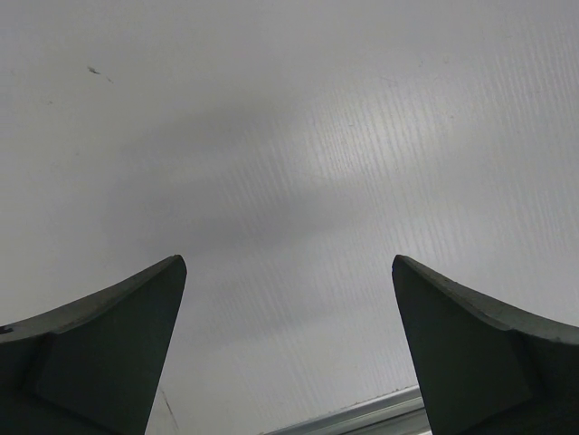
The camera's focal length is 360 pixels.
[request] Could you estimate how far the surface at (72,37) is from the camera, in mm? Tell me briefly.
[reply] In this image, the depth of the surface at (72,37) is roughly 206 millimetres.
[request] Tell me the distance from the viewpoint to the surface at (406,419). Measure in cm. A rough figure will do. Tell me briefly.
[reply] Seen from the camera, the surface at (406,419) lies at a depth of 26 centimetres.
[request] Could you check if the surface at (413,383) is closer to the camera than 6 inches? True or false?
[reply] False
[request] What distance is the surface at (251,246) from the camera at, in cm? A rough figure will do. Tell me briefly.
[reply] Measured from the camera, the surface at (251,246) is 23 centimetres away.
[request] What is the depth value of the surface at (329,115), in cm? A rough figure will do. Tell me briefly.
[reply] Relative to the camera, the surface at (329,115) sits at a depth of 22 centimetres.
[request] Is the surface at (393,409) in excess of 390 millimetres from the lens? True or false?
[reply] False
